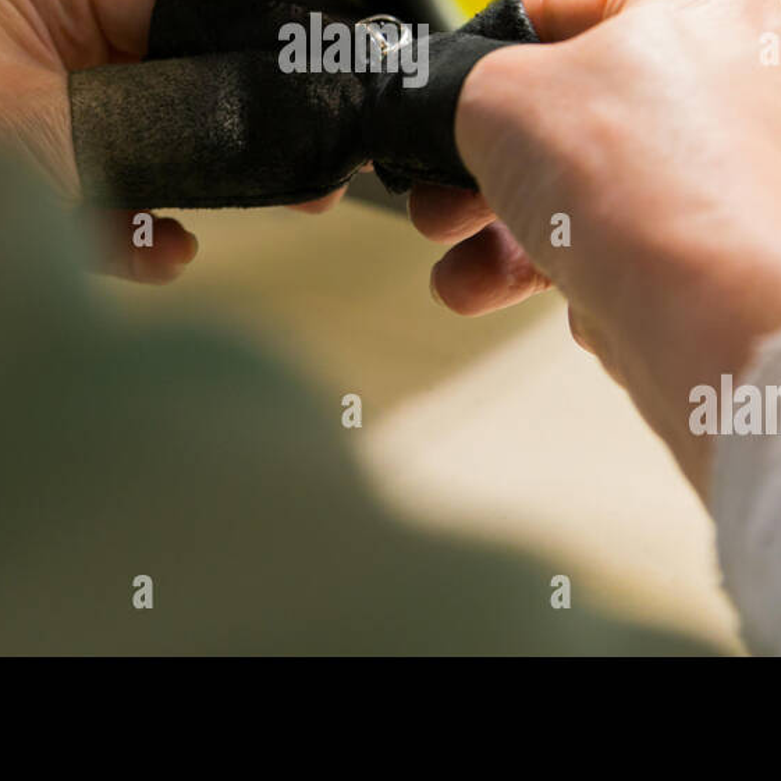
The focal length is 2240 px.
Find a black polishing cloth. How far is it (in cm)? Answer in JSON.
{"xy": [261, 106], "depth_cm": 62.1}
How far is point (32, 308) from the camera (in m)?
0.422
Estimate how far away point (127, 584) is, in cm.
45.8
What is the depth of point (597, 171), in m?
0.547
